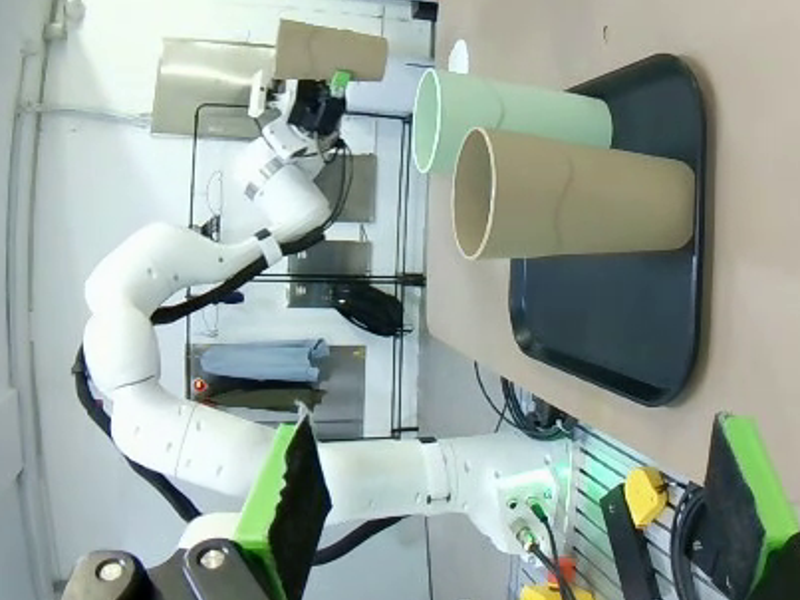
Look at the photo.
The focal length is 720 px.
Input: width check, the tan cup at column 529, row 195 vs 13 centimeters: is it wider
a. Yes b. No
Output: b
Input: From the image, estimate how long the tan cup at column 529, row 195 really is.
a. 129.8 centimeters b. 65.5 centimeters c. 33.0 centimeters d. 16.6 centimeters
Output: d
Input: Which has more distance from the camera: the mint cup at column 453, row 106 or the tan cup at column 529, row 195?
a. the mint cup b. the tan cup
Output: a
